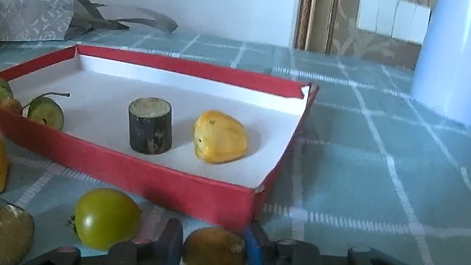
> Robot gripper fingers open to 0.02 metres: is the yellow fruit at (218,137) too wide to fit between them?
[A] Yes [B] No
A
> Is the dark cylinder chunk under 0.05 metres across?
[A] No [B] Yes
B
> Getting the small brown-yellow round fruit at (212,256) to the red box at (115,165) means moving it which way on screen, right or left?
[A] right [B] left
B
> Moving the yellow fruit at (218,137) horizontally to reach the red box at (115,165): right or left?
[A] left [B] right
A
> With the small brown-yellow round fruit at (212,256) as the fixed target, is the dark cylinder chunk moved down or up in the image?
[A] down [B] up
A
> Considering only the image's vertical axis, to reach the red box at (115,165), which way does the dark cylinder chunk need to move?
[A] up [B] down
B
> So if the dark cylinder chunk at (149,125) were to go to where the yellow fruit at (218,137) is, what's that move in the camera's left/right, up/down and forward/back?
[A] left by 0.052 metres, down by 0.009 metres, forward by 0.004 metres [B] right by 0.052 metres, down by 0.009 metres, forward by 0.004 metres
B
